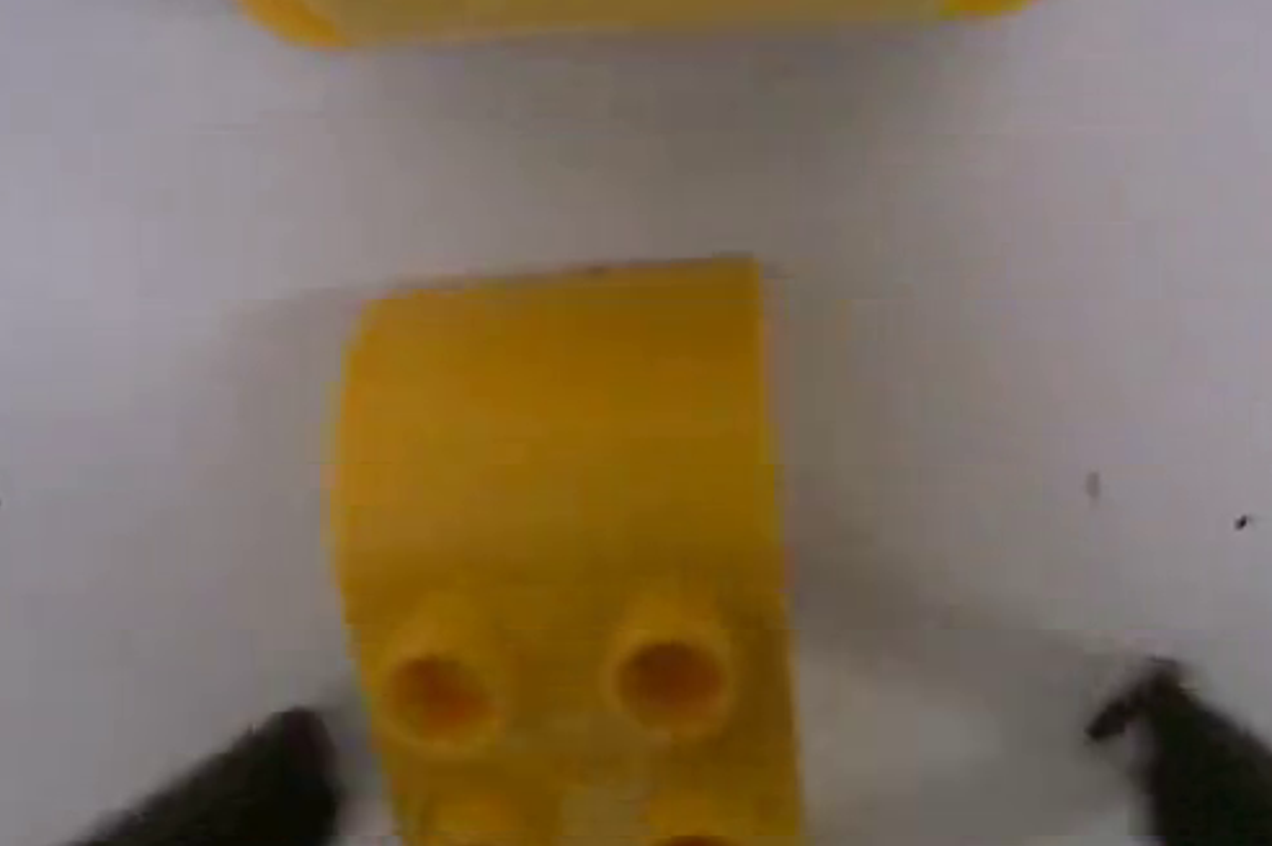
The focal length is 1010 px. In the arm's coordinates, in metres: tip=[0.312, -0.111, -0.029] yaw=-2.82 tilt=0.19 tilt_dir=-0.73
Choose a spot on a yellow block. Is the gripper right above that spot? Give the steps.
Yellow block: at (571, 599)
Going straight down, the gripper lands at: (739, 757)
Offset right in the picture ≈ -0.010 m
Offset up in the picture ≈ 0.028 m
Picture right, in the arm's axes = (cos(yaw), sin(yaw)) = (cos(-2.82), sin(-2.82)) = (-0.949, -0.316)
Picture up, in the arm's axes = (-sin(yaw), cos(yaw)) = (0.316, -0.949)
Move = offset right × picture right + offset up × picture up = -0.010 × (-0.949, -0.316) + 0.028 × (0.316, -0.949) = (0.018, -0.023) m
Goal = tip + move = (0.312, -0.111) + (0.018, -0.023) = (0.330, -0.134) m
Distance to move = √(0.018² + (-0.023)²) = 0.029 m
Lined up (within 0.02 m)? 0.029 ≥ 0.02, so no
